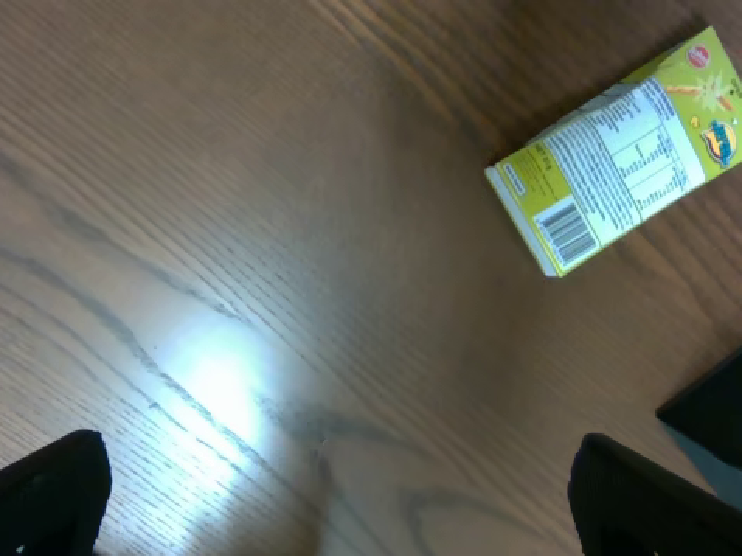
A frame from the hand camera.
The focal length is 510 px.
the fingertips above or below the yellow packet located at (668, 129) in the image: below
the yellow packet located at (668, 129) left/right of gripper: right
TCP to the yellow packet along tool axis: 226 mm
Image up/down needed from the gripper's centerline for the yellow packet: up
